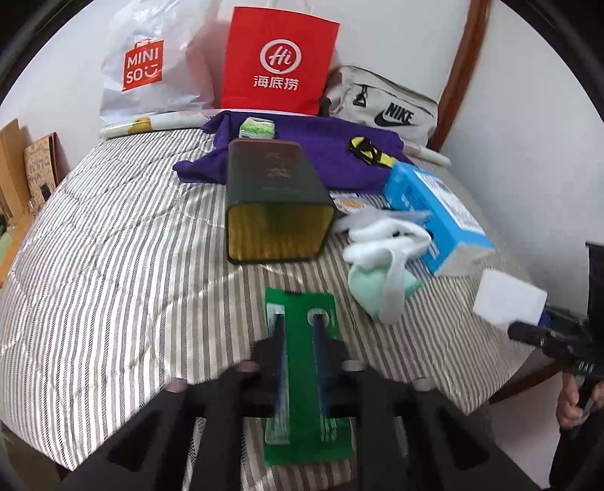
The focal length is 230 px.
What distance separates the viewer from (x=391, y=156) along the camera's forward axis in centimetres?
39.1

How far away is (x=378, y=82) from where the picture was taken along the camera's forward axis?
416 millimetres

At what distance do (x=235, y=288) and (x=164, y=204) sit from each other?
0.136 meters

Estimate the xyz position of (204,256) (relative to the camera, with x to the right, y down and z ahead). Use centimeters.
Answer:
(-7.9, -0.5, 18.4)

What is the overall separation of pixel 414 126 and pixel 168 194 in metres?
0.588

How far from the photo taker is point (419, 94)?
0.450 meters

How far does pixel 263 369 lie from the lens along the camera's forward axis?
0.078 meters

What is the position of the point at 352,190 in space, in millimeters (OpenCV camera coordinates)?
(73, -97, 299)

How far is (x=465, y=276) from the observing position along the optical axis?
242mm

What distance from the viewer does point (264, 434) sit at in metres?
0.109

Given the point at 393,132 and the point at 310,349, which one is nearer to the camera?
the point at 310,349

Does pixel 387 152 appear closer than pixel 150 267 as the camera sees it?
No

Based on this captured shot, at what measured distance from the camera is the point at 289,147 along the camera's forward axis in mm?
213

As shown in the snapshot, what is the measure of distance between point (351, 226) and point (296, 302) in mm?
79

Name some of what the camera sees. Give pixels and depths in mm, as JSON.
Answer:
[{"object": "dark green box", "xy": [277, 178], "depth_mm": 165}]

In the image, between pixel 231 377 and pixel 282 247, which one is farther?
pixel 282 247

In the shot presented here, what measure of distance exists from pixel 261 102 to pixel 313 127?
14.2 centimetres

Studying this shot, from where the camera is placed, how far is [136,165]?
25.8 cm
